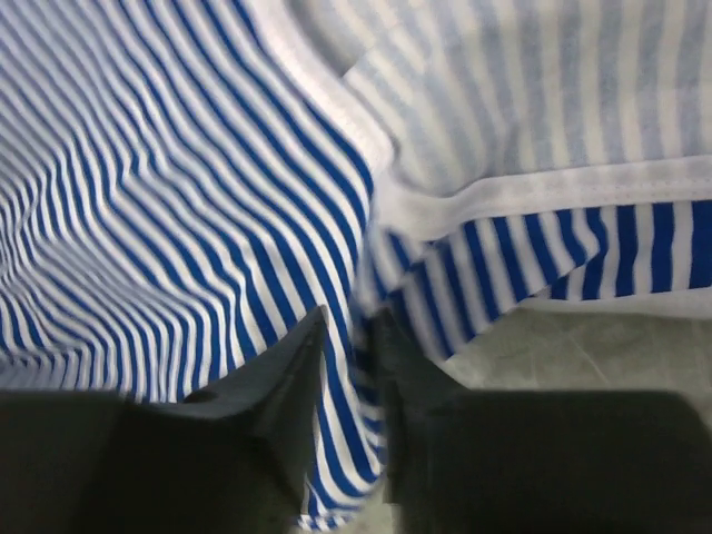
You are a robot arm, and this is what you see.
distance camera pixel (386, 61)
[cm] 14.2
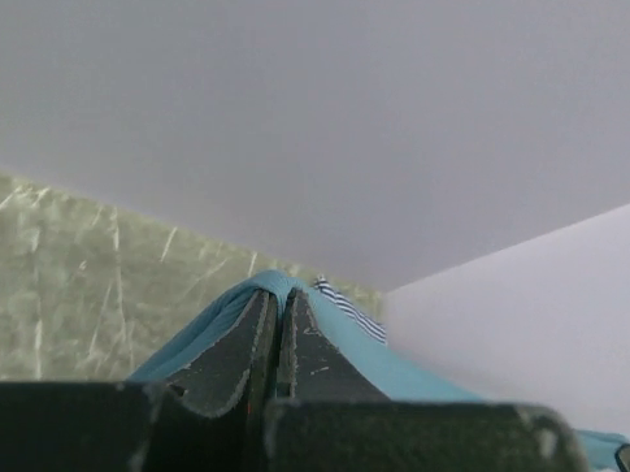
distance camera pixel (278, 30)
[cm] 43.2
